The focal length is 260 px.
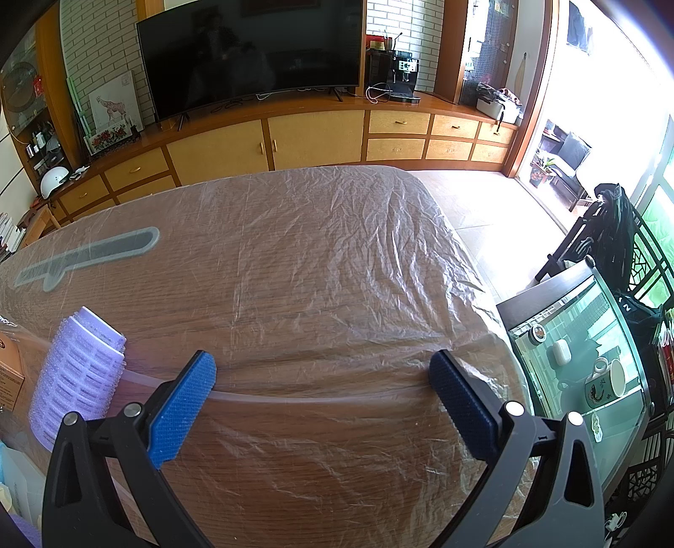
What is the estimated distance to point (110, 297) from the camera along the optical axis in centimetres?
12.9

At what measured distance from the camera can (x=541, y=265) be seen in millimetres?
1154

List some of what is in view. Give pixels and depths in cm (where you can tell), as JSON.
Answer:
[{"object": "mug", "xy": [607, 380]}, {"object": "table", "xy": [316, 274], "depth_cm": 13.8}, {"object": "grey comb", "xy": [89, 255]}, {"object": "purple hair roller", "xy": [80, 375]}]

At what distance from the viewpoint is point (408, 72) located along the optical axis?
1141mm

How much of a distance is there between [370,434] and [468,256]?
121 millimetres

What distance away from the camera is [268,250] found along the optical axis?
149 millimetres

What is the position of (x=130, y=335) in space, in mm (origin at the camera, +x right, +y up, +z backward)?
(-109, -29, -115)

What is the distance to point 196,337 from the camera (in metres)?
0.117

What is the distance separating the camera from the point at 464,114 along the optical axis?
1.304 metres

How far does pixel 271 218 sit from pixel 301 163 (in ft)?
4.728

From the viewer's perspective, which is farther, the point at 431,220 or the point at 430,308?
the point at 431,220

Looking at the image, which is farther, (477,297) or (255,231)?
(255,231)

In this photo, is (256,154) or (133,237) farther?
(256,154)

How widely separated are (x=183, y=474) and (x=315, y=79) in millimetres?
1680

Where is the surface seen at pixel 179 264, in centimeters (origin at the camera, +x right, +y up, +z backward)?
(-9.0, 1.3, -14.4)

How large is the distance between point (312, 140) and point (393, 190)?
137.2 cm

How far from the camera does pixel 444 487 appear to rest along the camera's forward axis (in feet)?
0.247

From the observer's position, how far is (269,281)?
0.136 meters
